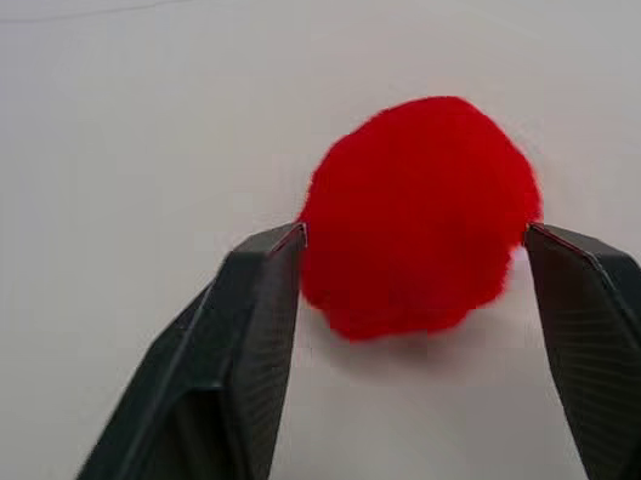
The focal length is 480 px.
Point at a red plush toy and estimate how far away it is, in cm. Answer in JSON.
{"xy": [418, 212], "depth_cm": 10.5}
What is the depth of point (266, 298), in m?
0.070
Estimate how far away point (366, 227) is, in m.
0.107
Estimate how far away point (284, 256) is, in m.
0.081
